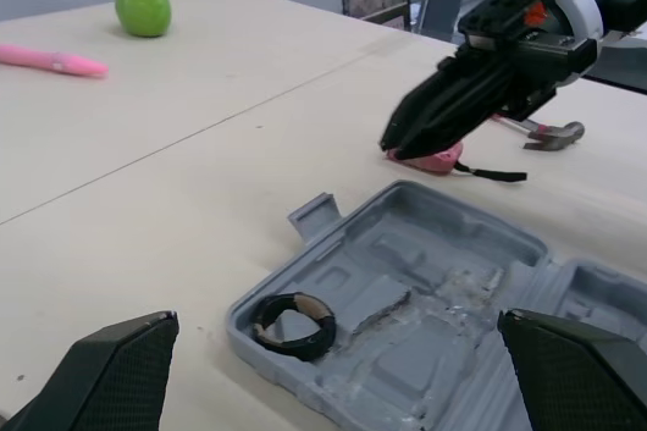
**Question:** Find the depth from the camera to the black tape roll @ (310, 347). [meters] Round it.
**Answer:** Close to 0.24 meters.

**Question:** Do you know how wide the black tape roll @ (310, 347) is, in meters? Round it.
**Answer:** Roughly 0.04 meters.

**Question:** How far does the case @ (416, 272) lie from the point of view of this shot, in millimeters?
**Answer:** About 294 millimeters.

